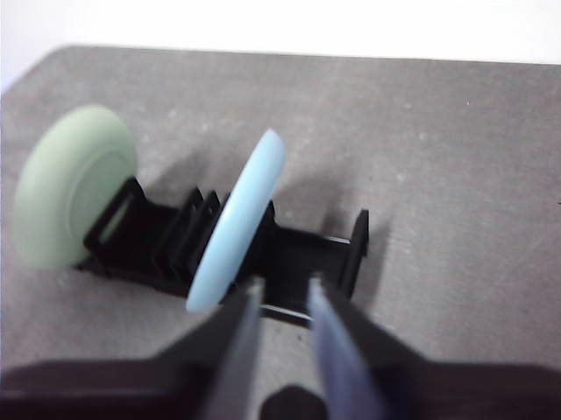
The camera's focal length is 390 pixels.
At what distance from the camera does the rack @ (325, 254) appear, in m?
0.473 m
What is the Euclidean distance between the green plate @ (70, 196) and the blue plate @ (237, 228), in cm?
20.6 cm
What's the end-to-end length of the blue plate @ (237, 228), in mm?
177 mm
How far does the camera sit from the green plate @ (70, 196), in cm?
40.6 cm
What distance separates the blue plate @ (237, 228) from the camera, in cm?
31.3 cm
